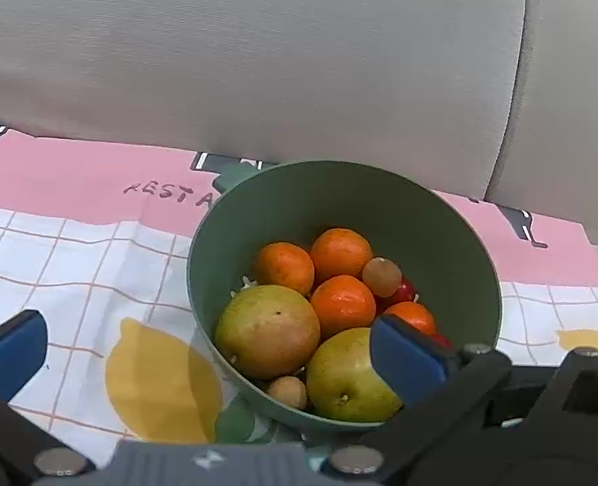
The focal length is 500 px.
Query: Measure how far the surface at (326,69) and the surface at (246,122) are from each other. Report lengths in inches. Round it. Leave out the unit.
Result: 4
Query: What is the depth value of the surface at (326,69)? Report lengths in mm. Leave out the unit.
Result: 456
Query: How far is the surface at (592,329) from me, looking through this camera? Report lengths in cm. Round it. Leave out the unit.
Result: 37
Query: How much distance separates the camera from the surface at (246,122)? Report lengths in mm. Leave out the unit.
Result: 477
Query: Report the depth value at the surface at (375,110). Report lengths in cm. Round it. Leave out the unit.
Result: 47
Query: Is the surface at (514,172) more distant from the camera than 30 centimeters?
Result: Yes.
